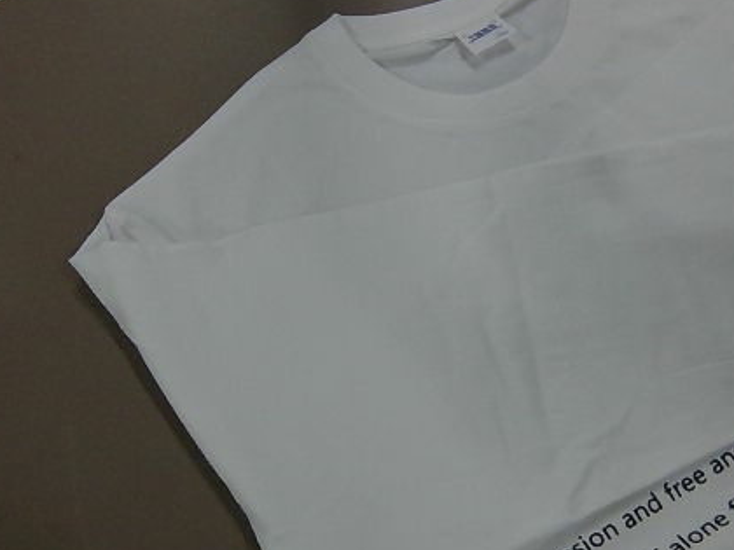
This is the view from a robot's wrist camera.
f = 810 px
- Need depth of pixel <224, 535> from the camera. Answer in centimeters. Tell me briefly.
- Pixel <224, 535> lies at roughly 38.2 cm from the camera.
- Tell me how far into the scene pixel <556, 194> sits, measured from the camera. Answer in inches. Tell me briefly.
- The distance from the camera to pixel <556, 194> is 17.8 in.
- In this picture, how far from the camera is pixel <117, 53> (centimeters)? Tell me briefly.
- The camera is separated from pixel <117, 53> by 50.6 cm.
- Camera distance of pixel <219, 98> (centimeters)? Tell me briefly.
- From the lens, pixel <219, 98> is about 48.9 cm away.
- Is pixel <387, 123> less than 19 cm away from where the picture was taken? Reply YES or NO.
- NO
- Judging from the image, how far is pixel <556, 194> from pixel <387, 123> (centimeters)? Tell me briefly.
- The straight-line distance between pixel <556, 194> and pixel <387, 123> is 10.6 cm.
